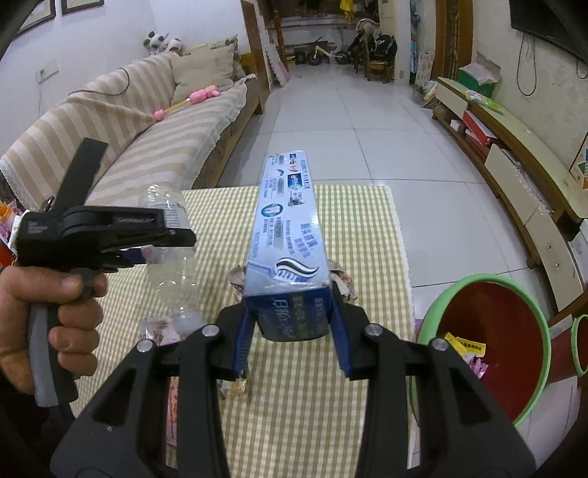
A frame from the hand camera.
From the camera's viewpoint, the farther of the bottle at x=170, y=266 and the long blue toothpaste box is the bottle.
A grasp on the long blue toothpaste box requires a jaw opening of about 3.5 centimeters.
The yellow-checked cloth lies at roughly 17.3 centimeters from the camera.
